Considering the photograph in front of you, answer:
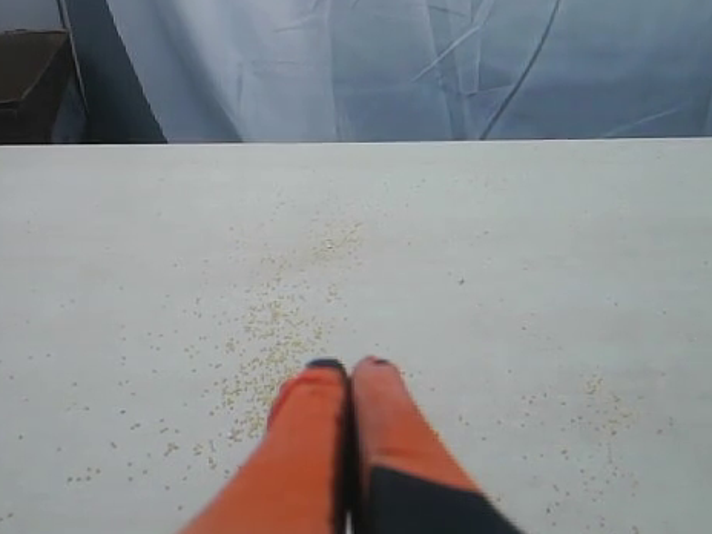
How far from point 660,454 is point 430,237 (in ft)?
0.765

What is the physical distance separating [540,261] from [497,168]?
0.501 ft

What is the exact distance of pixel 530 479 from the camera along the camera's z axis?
369mm

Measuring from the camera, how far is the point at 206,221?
59.2 cm

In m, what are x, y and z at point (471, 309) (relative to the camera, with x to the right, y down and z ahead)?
(0.073, 0.026, 0.481)

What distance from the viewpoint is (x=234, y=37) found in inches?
32.18

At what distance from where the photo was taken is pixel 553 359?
0.439m

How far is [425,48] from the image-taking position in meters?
0.811

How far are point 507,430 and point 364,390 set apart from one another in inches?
11.98

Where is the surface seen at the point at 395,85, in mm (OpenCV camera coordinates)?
(44, -204, 837)

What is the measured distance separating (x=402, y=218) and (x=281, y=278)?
0.119 m

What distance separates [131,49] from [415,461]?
0.856 m

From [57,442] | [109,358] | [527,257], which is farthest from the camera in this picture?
[527,257]

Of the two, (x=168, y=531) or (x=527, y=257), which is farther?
(x=527, y=257)

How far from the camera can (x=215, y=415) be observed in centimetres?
40.8

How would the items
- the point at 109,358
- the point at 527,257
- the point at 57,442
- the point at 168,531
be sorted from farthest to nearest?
the point at 527,257 → the point at 109,358 → the point at 57,442 → the point at 168,531

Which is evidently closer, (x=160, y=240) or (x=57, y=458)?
(x=57, y=458)

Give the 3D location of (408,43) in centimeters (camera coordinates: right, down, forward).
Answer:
(5.8, -24.3, 80.9)

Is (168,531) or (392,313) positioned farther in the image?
(392,313)

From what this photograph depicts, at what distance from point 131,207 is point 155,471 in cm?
29.1

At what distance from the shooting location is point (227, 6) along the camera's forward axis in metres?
0.799

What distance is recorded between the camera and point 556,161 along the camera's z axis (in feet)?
2.176

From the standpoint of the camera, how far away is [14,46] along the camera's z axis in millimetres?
912
